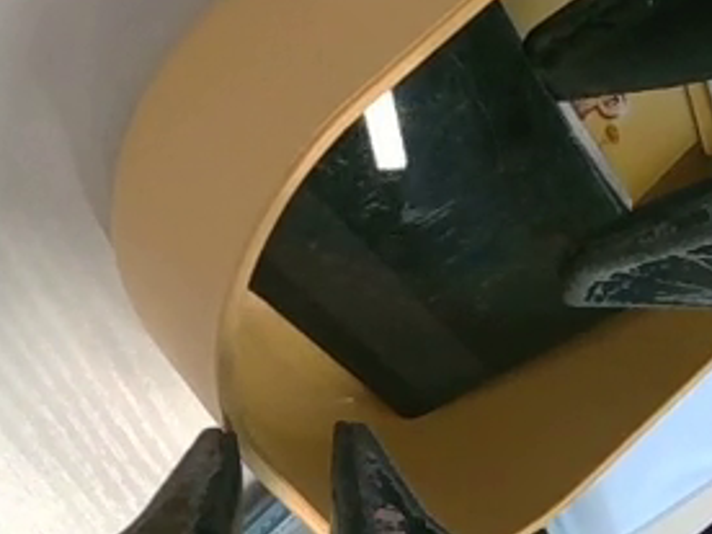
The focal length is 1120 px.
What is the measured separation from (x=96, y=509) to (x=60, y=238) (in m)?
0.057

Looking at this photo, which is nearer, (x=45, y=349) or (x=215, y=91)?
(x=215, y=91)

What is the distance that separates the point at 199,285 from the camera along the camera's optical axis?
0.433 ft

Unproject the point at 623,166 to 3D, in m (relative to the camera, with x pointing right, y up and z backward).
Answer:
(0.046, 0.018, -0.199)

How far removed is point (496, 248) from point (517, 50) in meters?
0.036

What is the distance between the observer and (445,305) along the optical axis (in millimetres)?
189

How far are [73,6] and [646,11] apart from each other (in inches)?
2.94

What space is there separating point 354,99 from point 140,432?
8.9cm

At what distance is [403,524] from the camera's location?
0.330 feet

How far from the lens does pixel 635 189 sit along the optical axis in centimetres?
20.6

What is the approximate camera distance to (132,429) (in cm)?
18.9

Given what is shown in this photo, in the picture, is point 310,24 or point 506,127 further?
point 506,127

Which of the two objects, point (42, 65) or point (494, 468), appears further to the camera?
point (494, 468)

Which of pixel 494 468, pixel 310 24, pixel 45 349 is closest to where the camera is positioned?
pixel 310 24

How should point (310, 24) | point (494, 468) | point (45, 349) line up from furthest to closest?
point (494, 468), point (45, 349), point (310, 24)

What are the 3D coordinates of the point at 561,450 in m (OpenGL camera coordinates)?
(0.035, -0.032, -0.196)

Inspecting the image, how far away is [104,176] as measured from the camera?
16.1 centimetres

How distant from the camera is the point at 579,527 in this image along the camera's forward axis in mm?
276

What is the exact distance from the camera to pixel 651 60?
157 millimetres

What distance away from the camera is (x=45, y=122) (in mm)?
151

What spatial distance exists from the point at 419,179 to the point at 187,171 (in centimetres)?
4.6

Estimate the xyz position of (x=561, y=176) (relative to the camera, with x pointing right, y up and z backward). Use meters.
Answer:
(0.033, 0.015, -0.185)

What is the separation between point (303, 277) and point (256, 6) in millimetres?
48
